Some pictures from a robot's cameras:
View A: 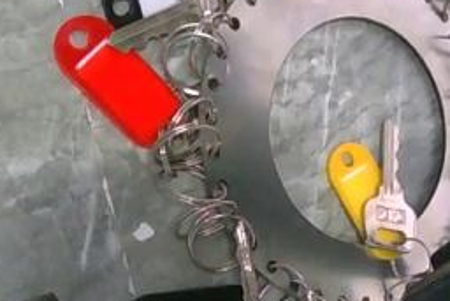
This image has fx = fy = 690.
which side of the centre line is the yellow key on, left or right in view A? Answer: Right
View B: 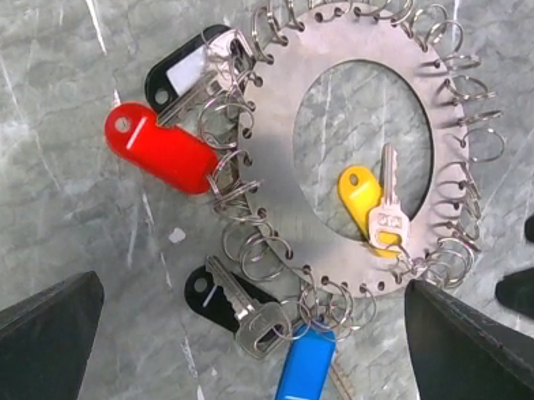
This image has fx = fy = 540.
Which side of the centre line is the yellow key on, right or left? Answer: Right
